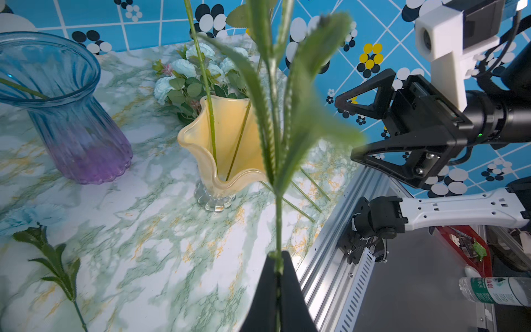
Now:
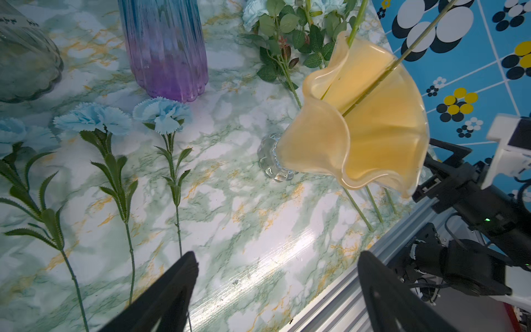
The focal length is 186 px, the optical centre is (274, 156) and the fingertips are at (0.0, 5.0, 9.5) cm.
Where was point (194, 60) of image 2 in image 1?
[114, 143]
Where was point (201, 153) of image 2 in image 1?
[141, 214]
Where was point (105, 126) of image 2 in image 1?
[38, 222]
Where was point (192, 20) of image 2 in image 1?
[98, 117]
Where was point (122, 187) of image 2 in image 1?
[64, 272]
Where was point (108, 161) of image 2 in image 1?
[46, 251]
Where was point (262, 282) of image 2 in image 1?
[225, 305]
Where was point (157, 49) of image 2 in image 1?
[74, 147]
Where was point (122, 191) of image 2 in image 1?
[65, 274]
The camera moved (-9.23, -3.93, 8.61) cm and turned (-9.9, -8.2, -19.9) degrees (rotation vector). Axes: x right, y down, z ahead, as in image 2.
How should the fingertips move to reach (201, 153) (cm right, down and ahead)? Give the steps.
Same point in image 1: (141, 214)
Lens distortion: small
With the camera's turn undone = (141, 214) rotated by (9.9, 8.2, 19.9) degrees = (174, 139)
Shift in x = 174 - 201 = -27 px
Pixels from centre = 174 - 274 = -100 px
Depth = (focal length · move right - pixels from centre · move ahead) / shift = (186 · (-9.23) - (-100) · 8.61) / (-27) = (-1716.78 - (-861)) / (-27) = -855.78 / (-27) = 31.7 cm
Right of the camera = (x - centre x) · depth / focal length = (201 - 274) · 31.7 / 186 = -12.4 cm
Down from the camera = (y - centre y) · depth / focal length = (153 - 156) · 31.7 / 186 = -0.5 cm
From the fingertips = (right, down, depth) - fingertips = (-12.4, -0.5, 31.7) - (0.0, 5.0, 9.5) = (-12.4, -5.5, 22.2) cm
Between the fingers? no
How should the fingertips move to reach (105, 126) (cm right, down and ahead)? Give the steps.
Same point in image 1: (38, 222)
Lens distortion: small, but non-square pixels can throw off triangulation
Depth ≈ 23.1 cm
Right of the camera ≈ -21.2 cm
Down from the camera ≈ -3.5 cm
From the fingertips = (right, down, depth) - fingertips = (-21.2, -3.5, 23.1) - (0.0, 5.0, 9.5) = (-21.2, -8.5, 13.6) cm
Between the fingers? no
